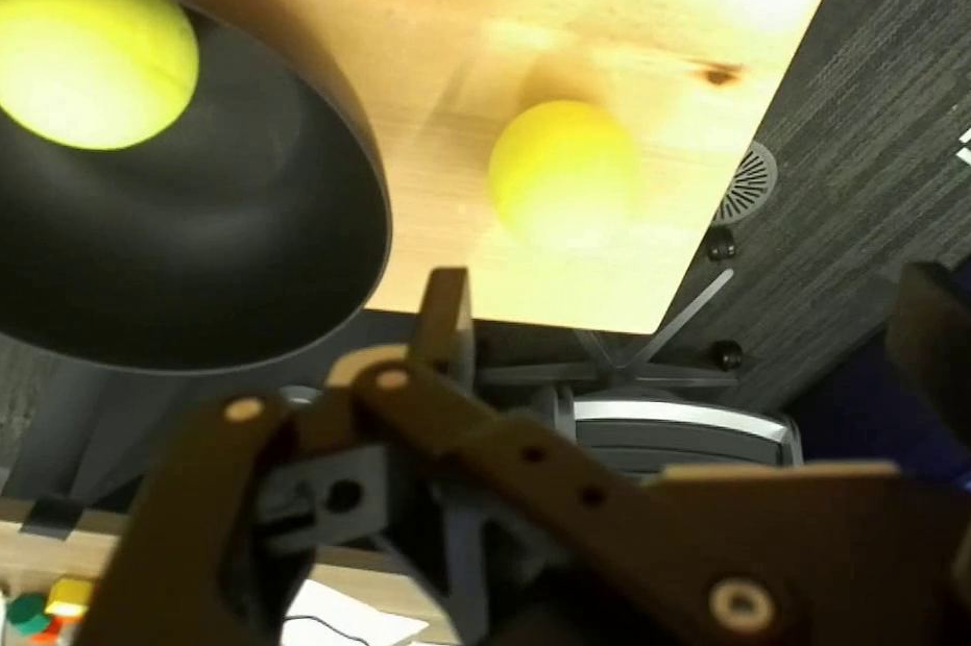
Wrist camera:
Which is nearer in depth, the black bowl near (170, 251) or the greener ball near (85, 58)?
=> The greener ball, by the look of it.
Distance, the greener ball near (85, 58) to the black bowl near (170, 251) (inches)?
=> 4 in
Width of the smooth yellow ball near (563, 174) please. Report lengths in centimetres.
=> 6 cm, roughly.
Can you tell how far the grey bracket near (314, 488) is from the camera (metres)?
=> About 0.10 m from the camera.
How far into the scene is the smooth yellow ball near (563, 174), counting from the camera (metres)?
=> That's 0.29 m.
